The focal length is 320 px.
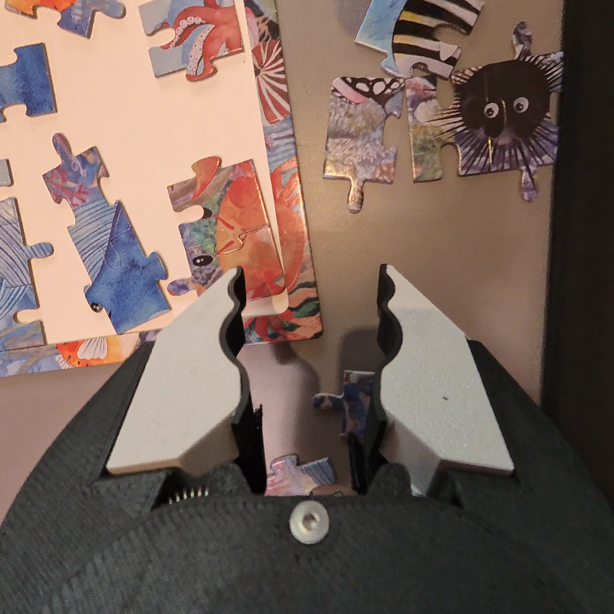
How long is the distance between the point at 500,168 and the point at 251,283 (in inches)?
5.11

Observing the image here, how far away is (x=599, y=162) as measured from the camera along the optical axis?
0.413 feet

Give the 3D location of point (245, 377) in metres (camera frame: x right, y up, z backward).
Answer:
(-0.015, -0.017, -0.080)

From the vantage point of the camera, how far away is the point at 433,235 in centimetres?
15.1

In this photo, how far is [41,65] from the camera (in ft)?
0.542

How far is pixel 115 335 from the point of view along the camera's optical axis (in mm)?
176

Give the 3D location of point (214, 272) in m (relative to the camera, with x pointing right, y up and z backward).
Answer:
(-0.048, 0.018, -0.165)

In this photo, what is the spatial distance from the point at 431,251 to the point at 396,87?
0.256 feet

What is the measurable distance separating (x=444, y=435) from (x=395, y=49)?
166 millimetres

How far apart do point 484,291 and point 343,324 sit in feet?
0.226

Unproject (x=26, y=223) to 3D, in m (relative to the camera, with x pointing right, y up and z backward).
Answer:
(-0.154, 0.046, -0.177)

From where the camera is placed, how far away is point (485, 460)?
0.061 m

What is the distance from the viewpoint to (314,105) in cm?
15.2

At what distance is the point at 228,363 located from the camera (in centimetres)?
8.4

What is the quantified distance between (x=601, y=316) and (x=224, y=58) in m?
0.206

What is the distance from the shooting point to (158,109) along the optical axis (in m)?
0.161

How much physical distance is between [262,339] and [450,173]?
0.400ft

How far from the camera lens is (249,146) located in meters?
0.158
